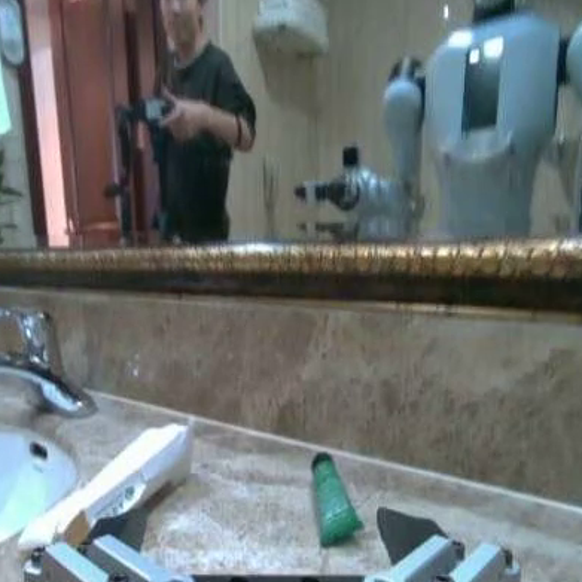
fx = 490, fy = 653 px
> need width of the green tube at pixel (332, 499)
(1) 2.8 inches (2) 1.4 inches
(2)
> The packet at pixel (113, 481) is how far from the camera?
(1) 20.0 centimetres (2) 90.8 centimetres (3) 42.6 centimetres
(3)
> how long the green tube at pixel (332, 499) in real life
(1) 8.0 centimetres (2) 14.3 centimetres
(1)
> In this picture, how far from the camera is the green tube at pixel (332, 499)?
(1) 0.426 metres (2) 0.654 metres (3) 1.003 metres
(1)
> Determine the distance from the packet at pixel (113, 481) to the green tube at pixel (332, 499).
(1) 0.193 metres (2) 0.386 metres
(1)
